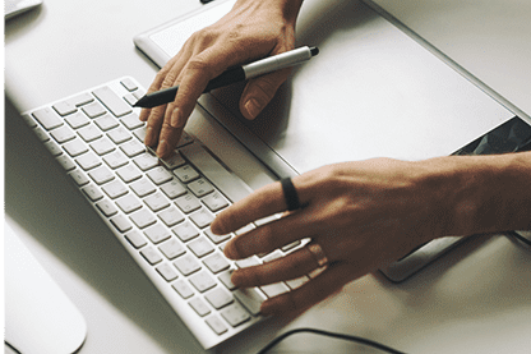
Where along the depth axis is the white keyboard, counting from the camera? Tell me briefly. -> The depth is 34.5in.
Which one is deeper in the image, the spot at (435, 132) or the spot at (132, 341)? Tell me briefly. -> The spot at (435, 132) sits farther back.
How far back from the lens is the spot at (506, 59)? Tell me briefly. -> 40.6in from the camera.
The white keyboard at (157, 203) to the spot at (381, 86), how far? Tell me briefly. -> 8.6in
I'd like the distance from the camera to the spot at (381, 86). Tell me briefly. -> 38.3in or so.
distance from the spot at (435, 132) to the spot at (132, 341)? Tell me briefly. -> ~11.6in
